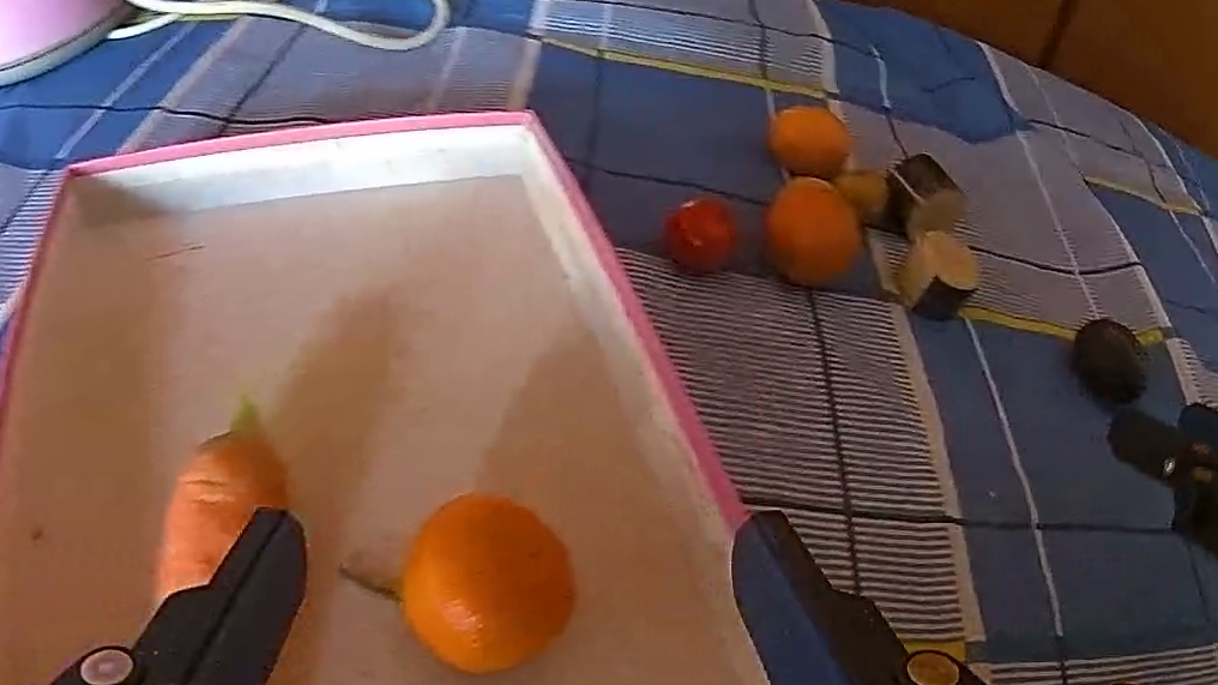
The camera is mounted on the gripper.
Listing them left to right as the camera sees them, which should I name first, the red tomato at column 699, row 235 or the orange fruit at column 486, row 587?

the orange fruit

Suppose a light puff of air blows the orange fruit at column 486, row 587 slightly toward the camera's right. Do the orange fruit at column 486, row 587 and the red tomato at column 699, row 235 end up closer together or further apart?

closer together

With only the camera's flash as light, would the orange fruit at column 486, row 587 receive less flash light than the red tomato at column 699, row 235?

no

